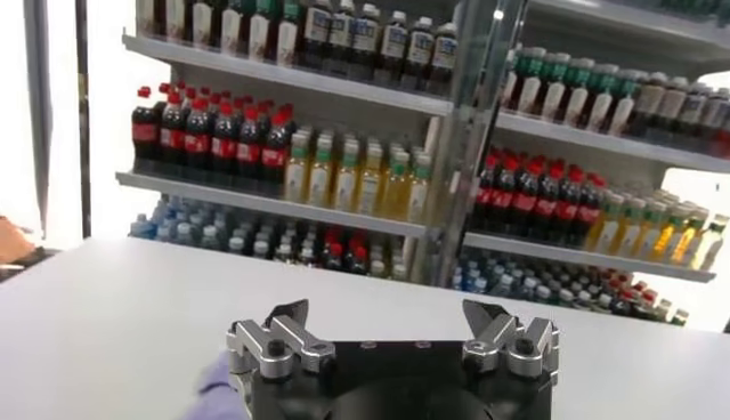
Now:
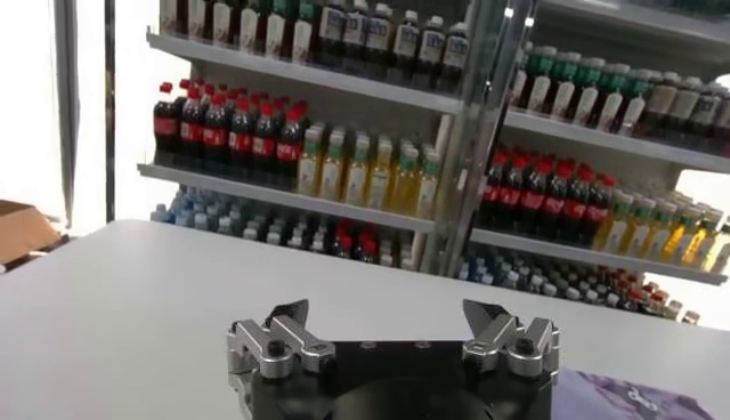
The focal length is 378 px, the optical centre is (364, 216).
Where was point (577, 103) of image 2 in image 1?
[567, 103]
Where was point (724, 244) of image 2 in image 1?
[713, 242]
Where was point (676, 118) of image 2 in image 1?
[664, 117]
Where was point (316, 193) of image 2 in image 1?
[304, 199]
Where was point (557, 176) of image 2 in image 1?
[548, 177]
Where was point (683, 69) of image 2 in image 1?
[670, 68]
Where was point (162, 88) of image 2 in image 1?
[140, 92]
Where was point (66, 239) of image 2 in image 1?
[41, 251]
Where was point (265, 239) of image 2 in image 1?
[252, 247]
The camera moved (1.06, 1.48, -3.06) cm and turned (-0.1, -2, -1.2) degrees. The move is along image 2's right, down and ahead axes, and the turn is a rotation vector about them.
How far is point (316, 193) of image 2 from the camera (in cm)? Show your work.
Same point in image 1: (304, 199)
Lens distortion: small
Without the rotation = (304, 199) rotated by (0.1, 2, 1.2) degrees = (318, 197)
Disparity in y = 197 - 193 = 4 px, too small to triangulate
Depth ≈ 114.6 cm
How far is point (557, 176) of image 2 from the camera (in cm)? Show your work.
Same point in image 1: (548, 177)
Lens distortion: small
Without the rotation = (548, 177) rotated by (0.1, 2, 1.2) degrees = (565, 180)
Disparity in x = 565 - 557 = 8 px, too small to triangulate
Depth ≈ 114.9 cm
